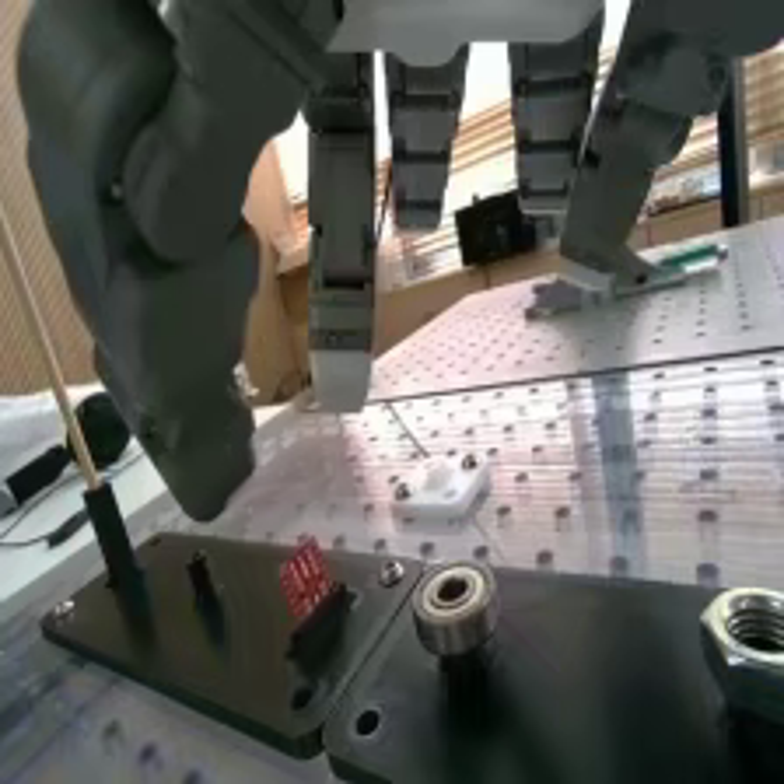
> Before the grasp: does the round metal bearing fit within a 5 cm grip aperture? Answer yes or no.
yes
> I want to know how far the round metal bearing is from the camera. Answer in cm.
12.9
